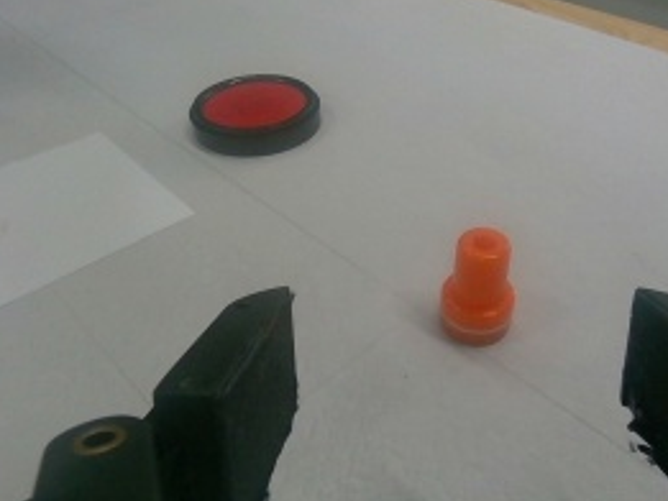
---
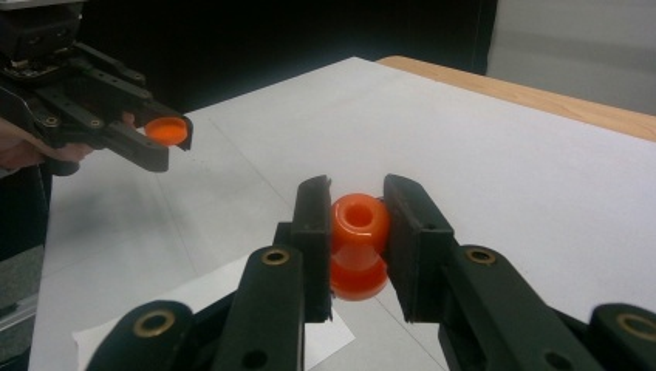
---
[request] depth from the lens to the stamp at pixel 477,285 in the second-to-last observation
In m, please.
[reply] It's 0.185 meters away.
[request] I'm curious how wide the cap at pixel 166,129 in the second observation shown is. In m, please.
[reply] Maybe 0.029 meters.
